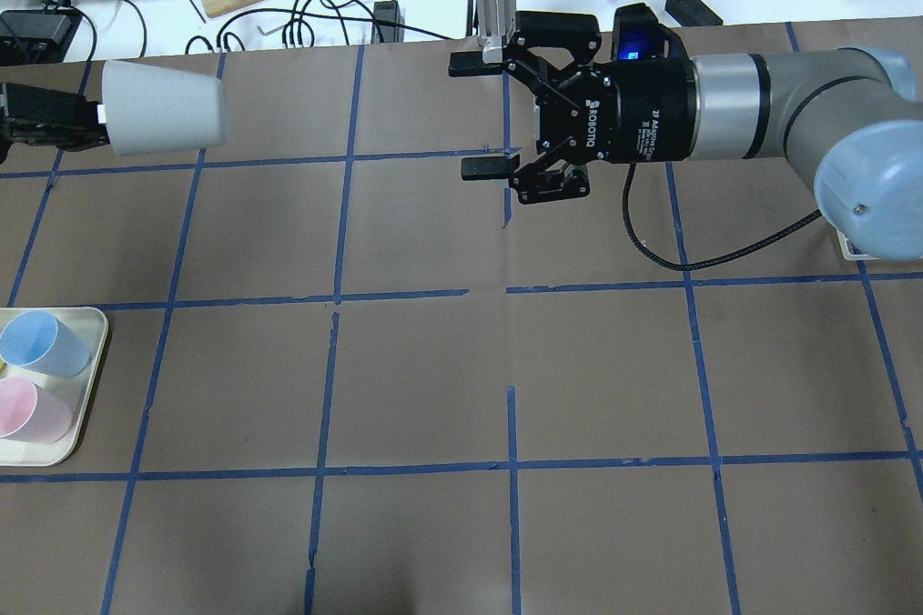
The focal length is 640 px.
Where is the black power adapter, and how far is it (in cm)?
(689, 10), 115.6 cm
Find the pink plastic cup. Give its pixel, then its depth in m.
(10, 407), 0.809 m
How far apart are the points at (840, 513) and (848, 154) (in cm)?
54.2
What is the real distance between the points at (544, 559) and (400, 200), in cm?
53.9
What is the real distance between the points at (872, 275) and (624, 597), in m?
0.54
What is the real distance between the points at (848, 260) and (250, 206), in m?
0.86
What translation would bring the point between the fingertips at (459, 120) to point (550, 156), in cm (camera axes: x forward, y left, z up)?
0.4, -7.0, -2.7
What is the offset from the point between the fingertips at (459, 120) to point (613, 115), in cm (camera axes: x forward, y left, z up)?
-4.1, -11.1, -0.8
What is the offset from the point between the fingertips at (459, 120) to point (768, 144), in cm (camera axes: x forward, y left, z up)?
-3.4, -22.4, -2.7
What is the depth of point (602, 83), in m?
0.45
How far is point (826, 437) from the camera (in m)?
0.78
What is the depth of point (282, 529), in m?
0.77
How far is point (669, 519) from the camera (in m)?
0.75
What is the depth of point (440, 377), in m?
0.84
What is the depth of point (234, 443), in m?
0.81
